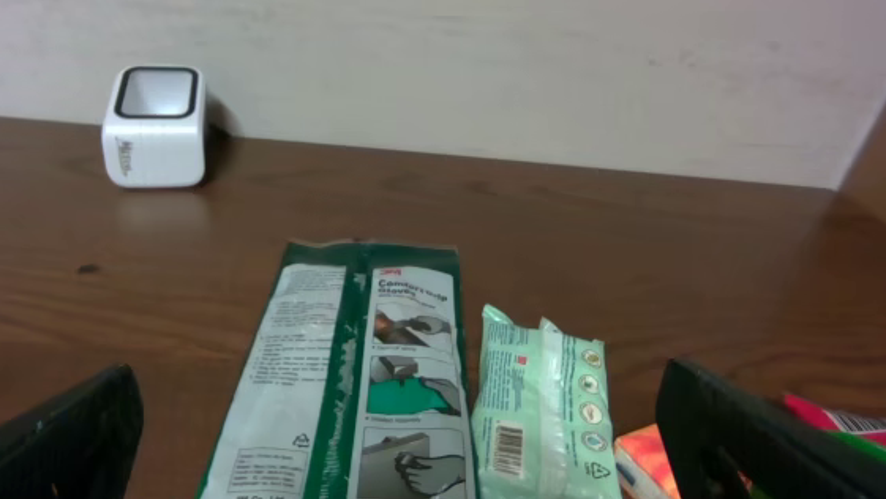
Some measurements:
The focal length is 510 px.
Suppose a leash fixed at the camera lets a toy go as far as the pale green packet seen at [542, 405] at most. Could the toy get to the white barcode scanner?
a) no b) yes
a
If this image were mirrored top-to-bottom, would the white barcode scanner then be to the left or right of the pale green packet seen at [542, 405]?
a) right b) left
b
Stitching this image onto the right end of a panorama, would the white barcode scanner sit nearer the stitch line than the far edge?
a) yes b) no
a
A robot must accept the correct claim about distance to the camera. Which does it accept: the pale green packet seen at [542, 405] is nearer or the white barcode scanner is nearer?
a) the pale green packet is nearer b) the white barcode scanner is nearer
a
